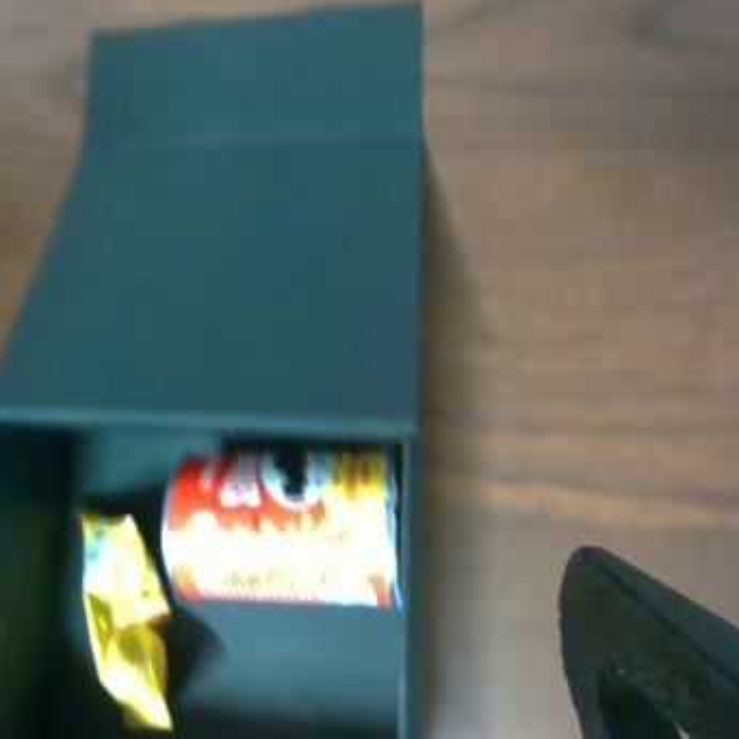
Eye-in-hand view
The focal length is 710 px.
side shift to align with the yellow packet at [126, 601] (cm): 7.2 left
TCP to the yellow packet at [126, 601] along tool axis (cm): 19.5
the can depth (cm): 29.9
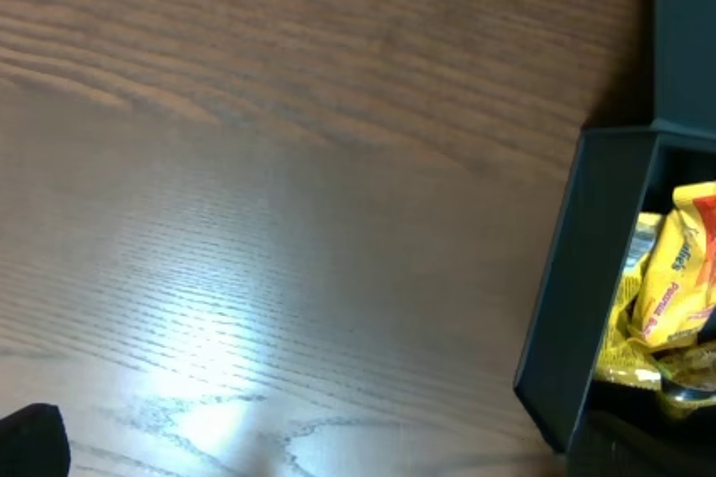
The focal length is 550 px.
side shift to align with the yellow packet at [710, 224] (cm): 21.5 right
TCP to the yellow packet at [710, 224] along tool axis (cm): 19.6
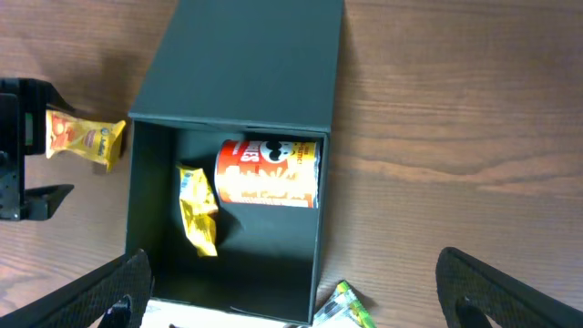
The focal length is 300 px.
side shift to align with the can (cm): 2.3 left
TCP to the can along tool axis (cm): 18.3
